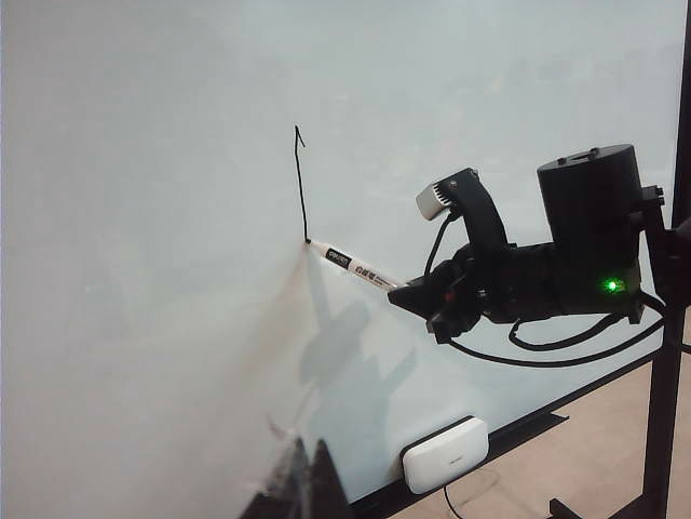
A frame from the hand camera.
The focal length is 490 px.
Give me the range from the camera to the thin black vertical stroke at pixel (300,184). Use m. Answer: Close to 0.494 m.
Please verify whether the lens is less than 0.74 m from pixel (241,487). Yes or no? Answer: Yes
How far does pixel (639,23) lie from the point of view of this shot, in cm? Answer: It's about 66.0 cm away.
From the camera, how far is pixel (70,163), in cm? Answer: Roughly 40.0 cm from the viewpoint.
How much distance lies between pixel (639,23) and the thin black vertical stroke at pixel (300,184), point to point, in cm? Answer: Around 52.8 cm, point to point.
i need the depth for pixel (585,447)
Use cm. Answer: The camera is 160.2 cm from pixel (585,447).
